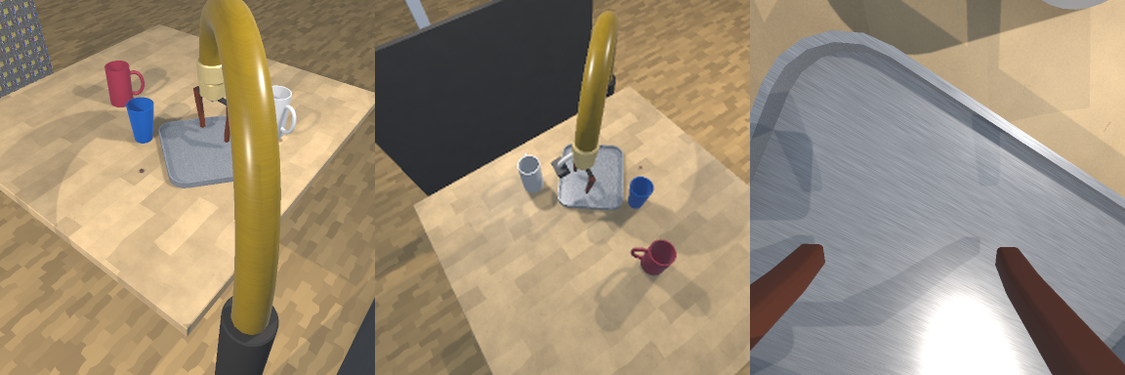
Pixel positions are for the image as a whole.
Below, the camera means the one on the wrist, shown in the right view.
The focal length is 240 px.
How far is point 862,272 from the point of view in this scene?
0.426 ft

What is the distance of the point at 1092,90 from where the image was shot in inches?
4.40

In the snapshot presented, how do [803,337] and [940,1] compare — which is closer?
[940,1]

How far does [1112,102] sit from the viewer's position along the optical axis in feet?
0.372

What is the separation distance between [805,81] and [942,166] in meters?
0.070

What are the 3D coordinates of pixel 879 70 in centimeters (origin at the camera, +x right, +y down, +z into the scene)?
(-2.5, -5.0, 10.4)

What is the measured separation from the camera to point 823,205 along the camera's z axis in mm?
119

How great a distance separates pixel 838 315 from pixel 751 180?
3.38 inches

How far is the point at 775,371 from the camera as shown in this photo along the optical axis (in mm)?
146

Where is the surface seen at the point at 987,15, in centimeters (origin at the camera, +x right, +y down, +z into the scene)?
(2.1, -7.3, 10.2)

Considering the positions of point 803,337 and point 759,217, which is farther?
point 803,337

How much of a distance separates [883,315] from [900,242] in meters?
0.048

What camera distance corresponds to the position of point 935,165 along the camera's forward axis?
4.55 inches

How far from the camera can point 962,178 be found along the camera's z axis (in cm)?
11.8

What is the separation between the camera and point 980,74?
0.108m

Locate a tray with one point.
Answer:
[920, 226]

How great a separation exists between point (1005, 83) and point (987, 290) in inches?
4.29
